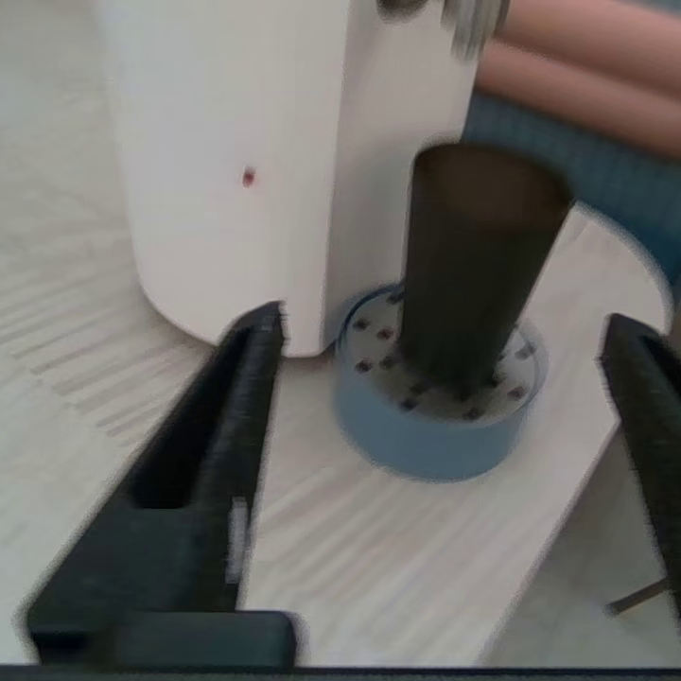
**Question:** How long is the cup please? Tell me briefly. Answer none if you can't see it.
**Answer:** Probably 4.9 inches.

